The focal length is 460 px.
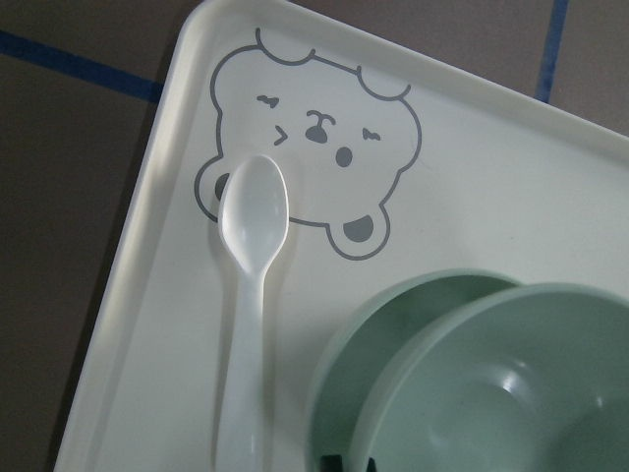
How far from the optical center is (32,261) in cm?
20.0

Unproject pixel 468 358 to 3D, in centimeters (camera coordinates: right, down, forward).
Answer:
(6.5, 5.1, 19.4)

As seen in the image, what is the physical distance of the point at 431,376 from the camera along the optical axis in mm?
192

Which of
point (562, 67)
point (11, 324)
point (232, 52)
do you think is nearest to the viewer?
point (11, 324)

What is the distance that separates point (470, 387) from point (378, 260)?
7.5cm

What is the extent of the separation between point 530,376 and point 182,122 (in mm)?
194

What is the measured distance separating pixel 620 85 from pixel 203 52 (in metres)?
0.248

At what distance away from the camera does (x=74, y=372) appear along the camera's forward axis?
20.2 centimetres

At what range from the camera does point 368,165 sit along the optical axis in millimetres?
237

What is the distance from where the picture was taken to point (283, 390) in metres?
0.224

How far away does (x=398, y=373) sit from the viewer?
0.171 meters

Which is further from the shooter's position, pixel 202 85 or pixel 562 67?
pixel 562 67

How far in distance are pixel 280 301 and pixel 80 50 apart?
147 mm

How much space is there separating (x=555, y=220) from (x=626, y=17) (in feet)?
0.456

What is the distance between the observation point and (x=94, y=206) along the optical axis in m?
0.206

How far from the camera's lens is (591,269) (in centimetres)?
27.0

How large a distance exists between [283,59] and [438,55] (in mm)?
87

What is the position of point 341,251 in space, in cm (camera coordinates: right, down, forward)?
(1.4, 0.6, 23.3)

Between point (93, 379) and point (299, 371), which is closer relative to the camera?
point (93, 379)

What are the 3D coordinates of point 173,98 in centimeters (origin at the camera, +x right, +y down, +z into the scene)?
(-6.5, -6.4, 20.9)

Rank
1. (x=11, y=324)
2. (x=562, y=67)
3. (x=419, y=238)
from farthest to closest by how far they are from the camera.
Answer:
(x=562, y=67) > (x=419, y=238) > (x=11, y=324)

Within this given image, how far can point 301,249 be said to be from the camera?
0.228 meters

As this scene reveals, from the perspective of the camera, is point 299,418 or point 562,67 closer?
point 299,418
